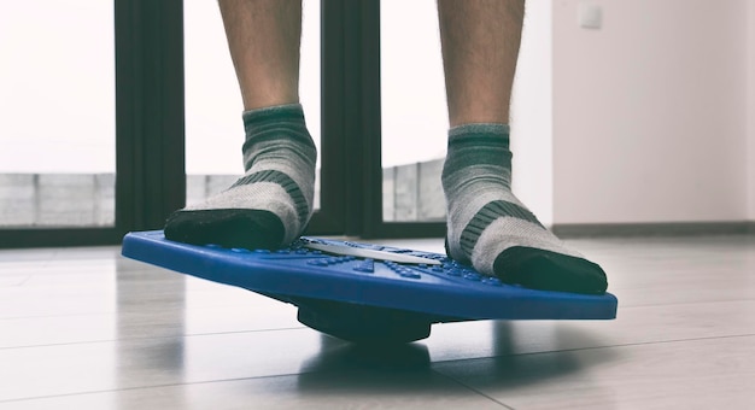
Q1. Would you say the blue balance board at (368, 285) or the ankle sock at (503, 220) is farther from the camera? Reply in plain English.
A1. Depth comparison of the blue balance board at (368, 285) and the ankle sock at (503, 220): the farther is the ankle sock.

Q2. How far off is the round pivot base at (363, 322) from whoever took this picture? Reply in plain English.
A2. The picture puts the round pivot base at (363, 322) at a depth of 99.0 cm.

Q3. What is the Euclidean distance between the blue balance board at (368, 285) and the round pivot base at (363, 322)? Reply in plain English.
A3. The round pivot base at (363, 322) lies at a distance from the blue balance board at (368, 285) of about 9.9 cm.

Q4. From where this photo was taken, how far away is point (236, 214)? Reply in plain English.
A4. In camera coordinates, point (236, 214) has a depth of 100.6 cm.

Q5. What's the z-distance of point (375, 328) from the camera? Reply in plain English.
A5. The range from the camera to point (375, 328) is 100.3 cm.

Q6. I'd like the distance from the camera to point (518, 304). Reply in plain English.
A6. The picture puts point (518, 304) at a depth of 93.3 cm.

Q7. Between point (518, 304) and the ankle sock at (503, 220), how far is it? Reply in plain English.
A7. Measured in 3D, the distance from the ankle sock at (503, 220) to point (518, 304) is 13.2 cm.

